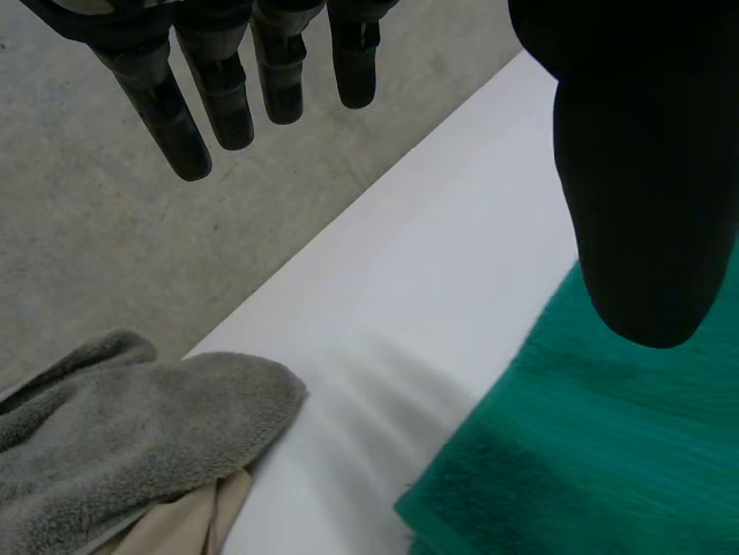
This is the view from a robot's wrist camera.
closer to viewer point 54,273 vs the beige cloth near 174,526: The beige cloth near 174,526
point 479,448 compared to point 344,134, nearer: Point 479,448
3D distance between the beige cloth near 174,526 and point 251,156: 46.1 cm
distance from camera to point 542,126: 48.2 cm
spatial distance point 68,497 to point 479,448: 21.7 cm
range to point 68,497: 23.7 cm
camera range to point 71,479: 24.8 cm
